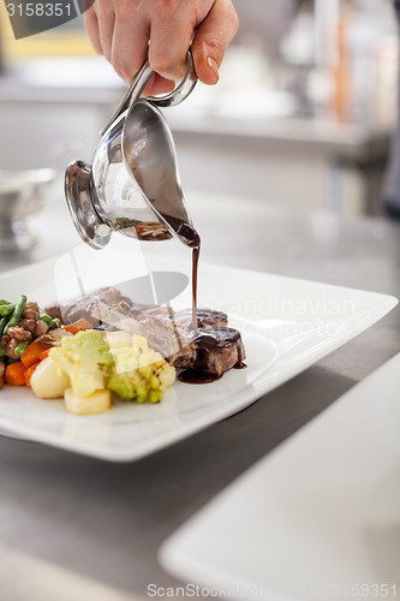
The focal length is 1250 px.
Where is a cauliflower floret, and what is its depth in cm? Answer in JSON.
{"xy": [137, 369], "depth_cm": 71.5}
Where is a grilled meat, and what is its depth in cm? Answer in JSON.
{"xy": [163, 328], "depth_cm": 76.3}
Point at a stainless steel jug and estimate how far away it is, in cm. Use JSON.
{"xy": [132, 173], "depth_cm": 73.9}
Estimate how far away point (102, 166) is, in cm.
76.4
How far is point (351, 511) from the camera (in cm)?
64.0
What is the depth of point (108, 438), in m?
0.670
